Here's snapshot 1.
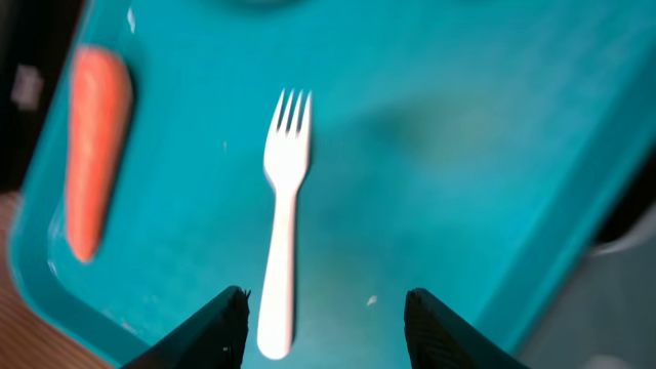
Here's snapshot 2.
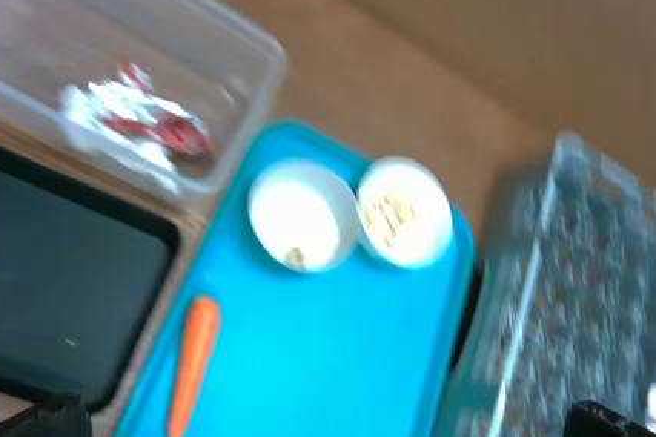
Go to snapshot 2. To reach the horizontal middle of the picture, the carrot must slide right.
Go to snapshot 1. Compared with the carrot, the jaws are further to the right in the image.
